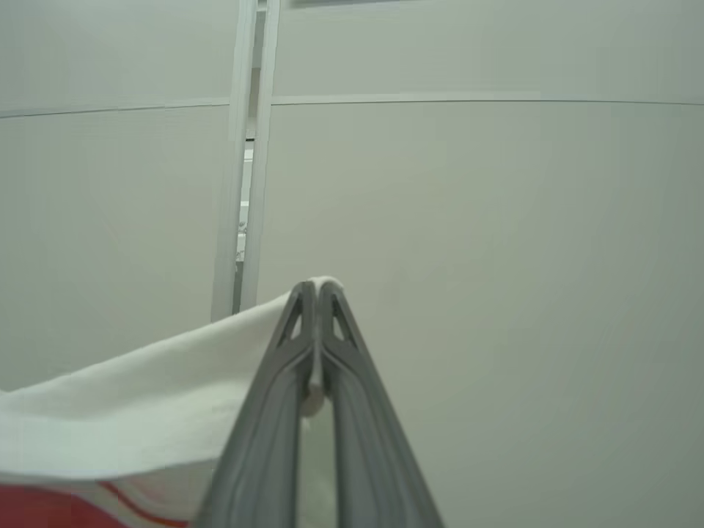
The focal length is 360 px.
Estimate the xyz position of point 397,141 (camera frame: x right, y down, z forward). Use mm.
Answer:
(81, -218, 658)

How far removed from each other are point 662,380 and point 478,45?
640 millimetres

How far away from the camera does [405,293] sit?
0.652 m

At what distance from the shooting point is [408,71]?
660 millimetres

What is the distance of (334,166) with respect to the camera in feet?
2.170

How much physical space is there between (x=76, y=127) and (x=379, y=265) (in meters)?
0.659

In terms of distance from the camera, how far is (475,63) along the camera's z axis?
0.659 metres

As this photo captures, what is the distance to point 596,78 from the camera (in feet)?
2.147

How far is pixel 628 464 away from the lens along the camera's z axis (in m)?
0.615

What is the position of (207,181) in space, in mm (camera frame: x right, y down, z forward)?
(-272, -157, 655)

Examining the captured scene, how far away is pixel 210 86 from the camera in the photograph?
654 mm

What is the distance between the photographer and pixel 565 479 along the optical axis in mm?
612

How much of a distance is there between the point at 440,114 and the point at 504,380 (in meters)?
0.471

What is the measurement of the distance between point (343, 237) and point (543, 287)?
34.4cm
